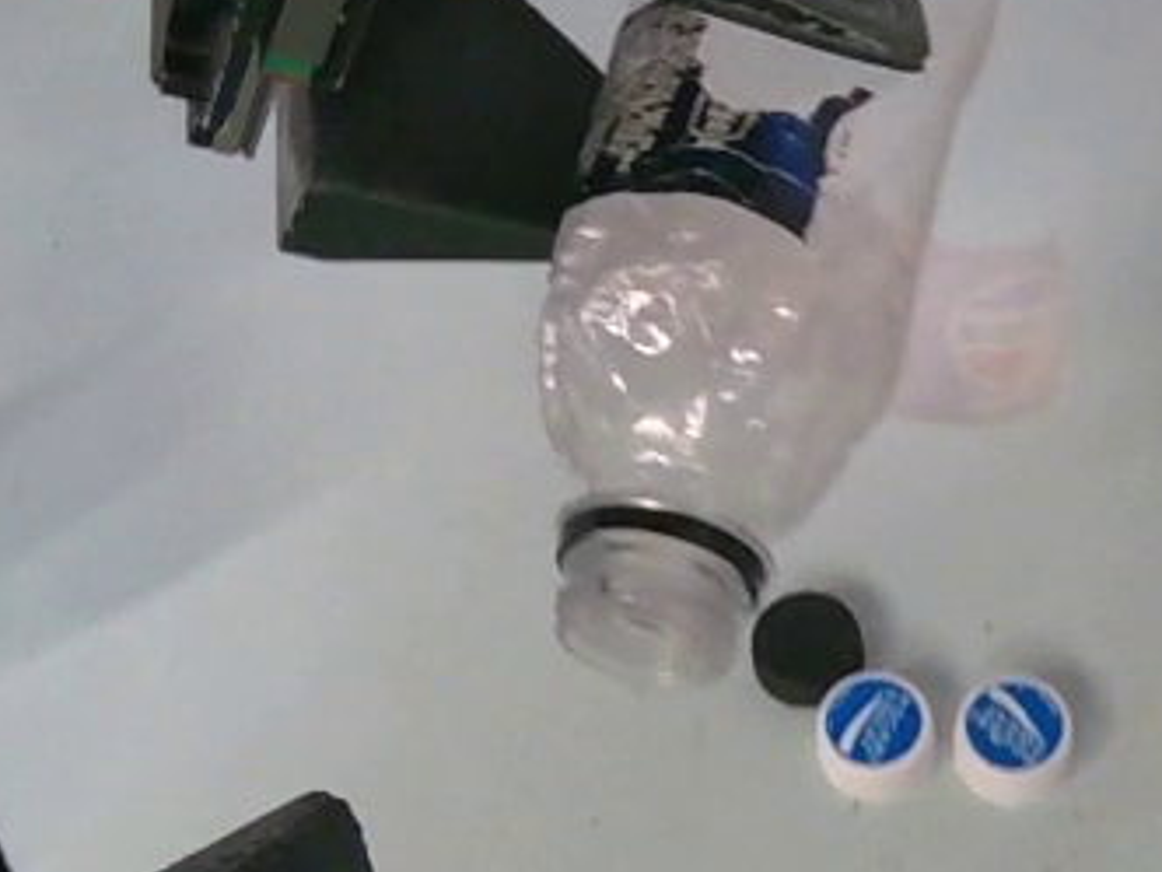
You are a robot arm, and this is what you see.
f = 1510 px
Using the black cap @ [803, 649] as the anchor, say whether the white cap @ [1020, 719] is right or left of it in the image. Right.
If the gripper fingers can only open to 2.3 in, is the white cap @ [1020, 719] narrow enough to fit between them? Yes.
